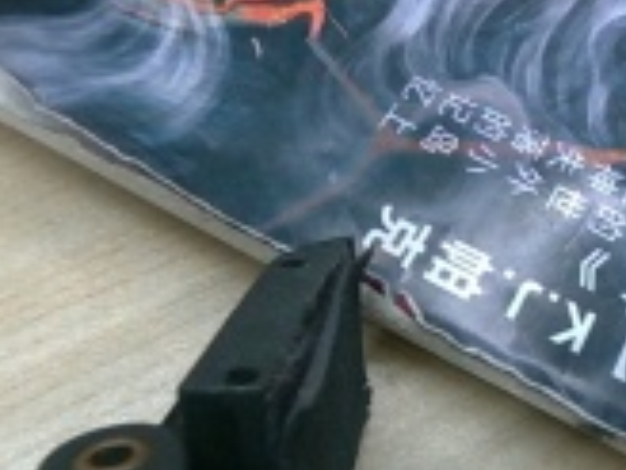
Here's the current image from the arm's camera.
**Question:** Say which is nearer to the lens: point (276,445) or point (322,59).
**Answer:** point (276,445)

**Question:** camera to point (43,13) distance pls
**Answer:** 11.1 cm

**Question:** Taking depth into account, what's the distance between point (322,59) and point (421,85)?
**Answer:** 1.3 cm

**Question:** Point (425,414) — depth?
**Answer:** 10.9 cm

